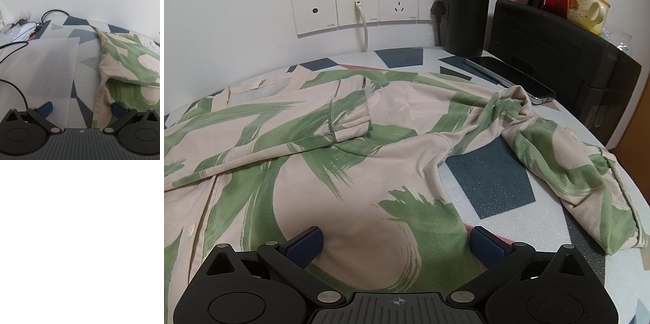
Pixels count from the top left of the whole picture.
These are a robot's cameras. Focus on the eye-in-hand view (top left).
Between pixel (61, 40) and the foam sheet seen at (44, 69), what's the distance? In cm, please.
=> 11.6
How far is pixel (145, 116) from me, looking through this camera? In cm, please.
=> 6.6
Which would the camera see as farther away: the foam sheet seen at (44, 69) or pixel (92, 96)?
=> foam sheet seen at (44, 69)
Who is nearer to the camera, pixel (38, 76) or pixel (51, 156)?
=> pixel (51, 156)
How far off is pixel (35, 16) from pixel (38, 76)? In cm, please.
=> 37.9
